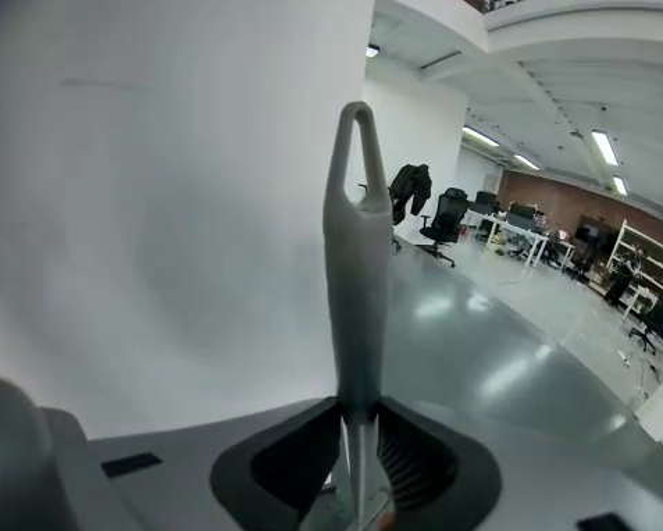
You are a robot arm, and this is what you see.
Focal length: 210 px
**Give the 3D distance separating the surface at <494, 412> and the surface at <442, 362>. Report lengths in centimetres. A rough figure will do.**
About 37 cm apart.

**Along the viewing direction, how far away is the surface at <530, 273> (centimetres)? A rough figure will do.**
The surface at <530, 273> sits about 326 cm away.

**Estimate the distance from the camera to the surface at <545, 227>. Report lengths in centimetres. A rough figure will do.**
Roughly 329 cm.

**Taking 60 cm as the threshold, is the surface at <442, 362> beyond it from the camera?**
Yep.

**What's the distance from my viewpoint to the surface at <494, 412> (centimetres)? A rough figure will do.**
It's roughly 62 cm from the lens.

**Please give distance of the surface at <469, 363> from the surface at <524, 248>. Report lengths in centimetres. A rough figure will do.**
521 cm

